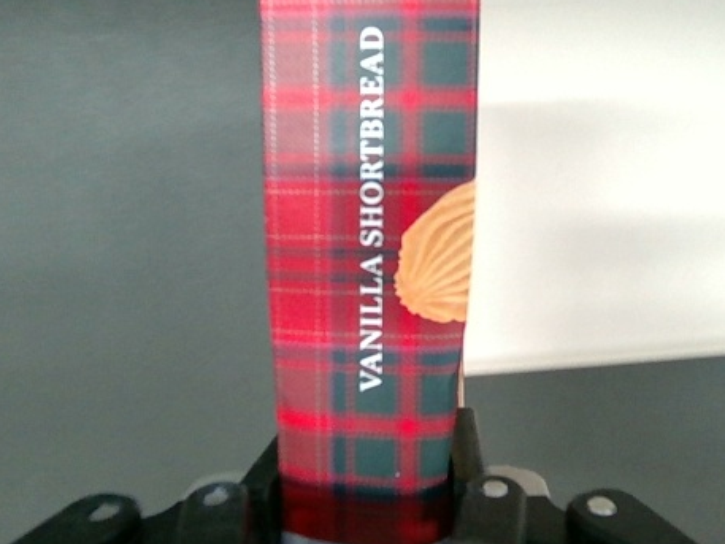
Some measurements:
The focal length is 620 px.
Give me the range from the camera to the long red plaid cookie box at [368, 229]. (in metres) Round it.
approximately 0.12 metres
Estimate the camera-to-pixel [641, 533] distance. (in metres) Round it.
approximately 0.10 metres
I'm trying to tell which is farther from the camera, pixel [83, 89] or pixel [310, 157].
pixel [83, 89]
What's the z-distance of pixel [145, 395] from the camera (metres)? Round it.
approximately 0.40 metres
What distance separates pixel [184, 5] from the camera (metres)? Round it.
approximately 0.35 metres
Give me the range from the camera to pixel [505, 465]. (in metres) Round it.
approximately 0.40 metres
